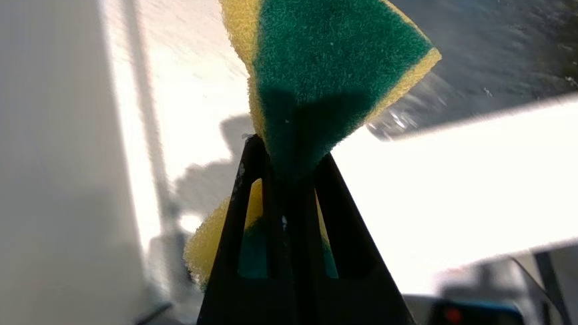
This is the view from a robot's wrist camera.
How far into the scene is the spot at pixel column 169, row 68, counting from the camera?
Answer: Approx. 0.34 m.
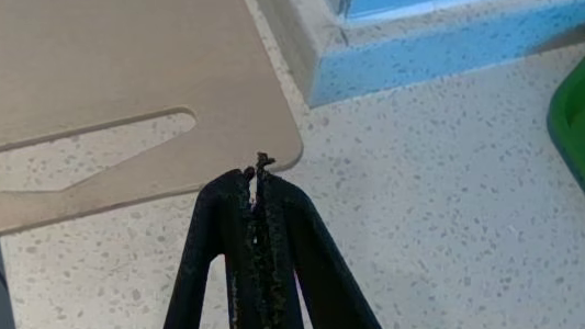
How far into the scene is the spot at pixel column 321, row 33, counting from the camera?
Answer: Approx. 0.36 m.
